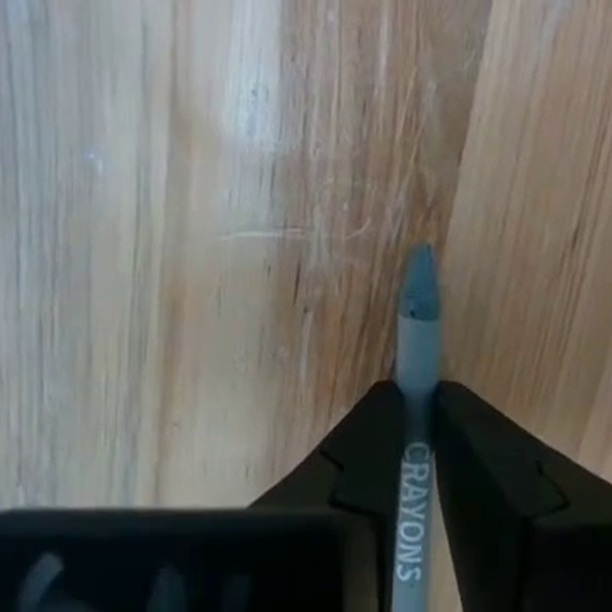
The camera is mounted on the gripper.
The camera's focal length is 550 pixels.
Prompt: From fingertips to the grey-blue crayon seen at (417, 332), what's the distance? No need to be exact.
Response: 2 centimeters

